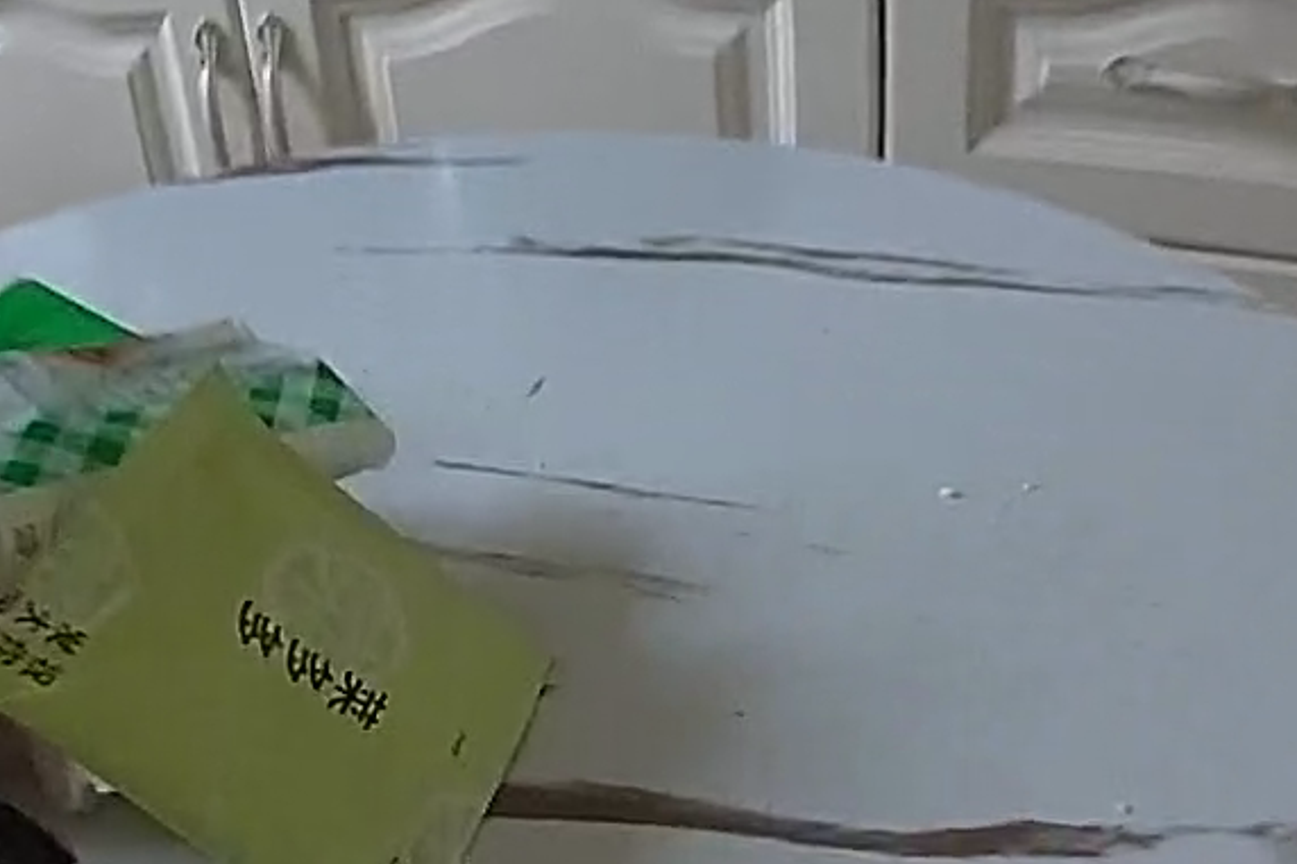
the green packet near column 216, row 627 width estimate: 0.086m.
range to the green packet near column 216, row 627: 0.221m.
